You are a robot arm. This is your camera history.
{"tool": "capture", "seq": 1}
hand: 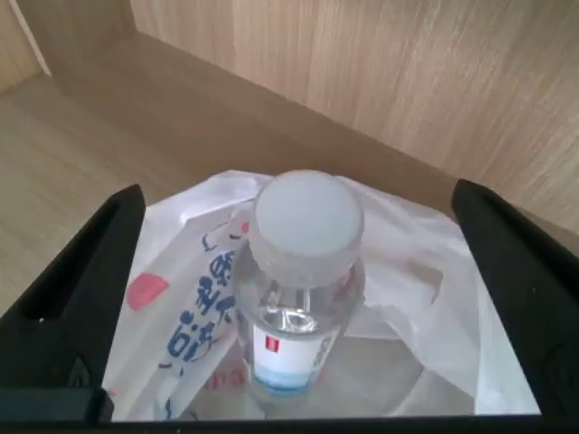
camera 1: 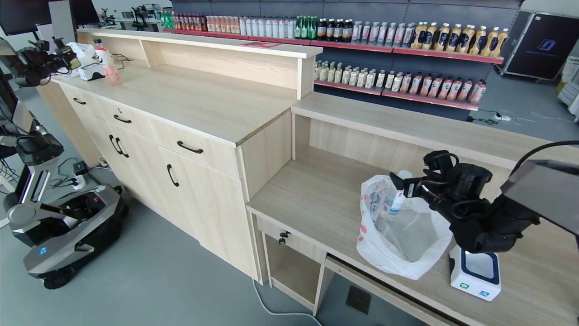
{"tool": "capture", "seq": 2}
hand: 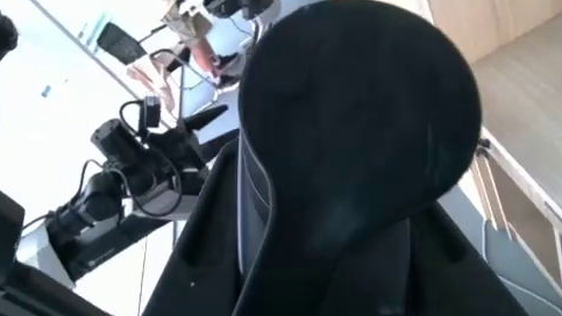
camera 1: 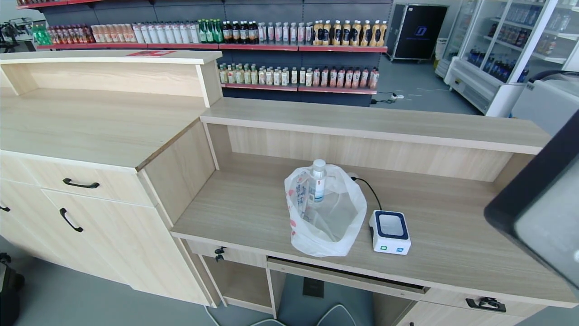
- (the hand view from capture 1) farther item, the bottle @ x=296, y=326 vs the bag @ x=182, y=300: The bag
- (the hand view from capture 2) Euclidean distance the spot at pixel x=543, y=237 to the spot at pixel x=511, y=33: 23.9 in
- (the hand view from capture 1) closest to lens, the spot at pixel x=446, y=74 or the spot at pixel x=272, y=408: The spot at pixel x=272, y=408
